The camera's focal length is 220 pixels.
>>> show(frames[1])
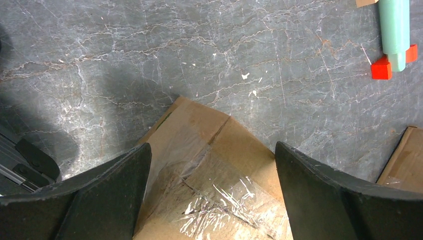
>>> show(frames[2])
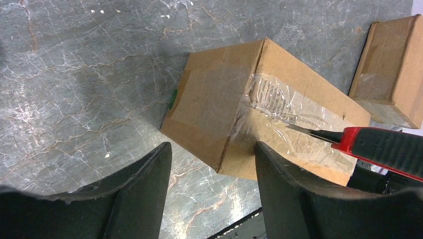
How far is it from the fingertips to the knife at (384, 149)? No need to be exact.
4 in.
